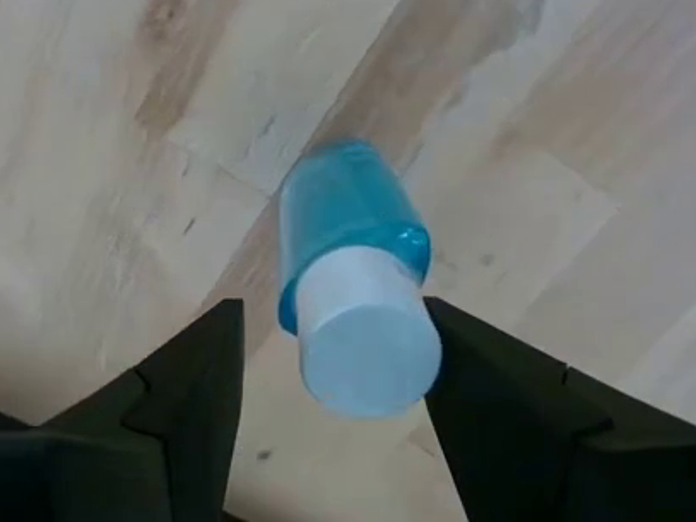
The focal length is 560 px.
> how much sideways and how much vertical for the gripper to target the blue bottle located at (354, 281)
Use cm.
0.4 cm right and 1.3 cm up to line up with the blue bottle located at (354, 281).
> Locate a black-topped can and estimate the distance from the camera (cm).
I can't spot any black-topped can.
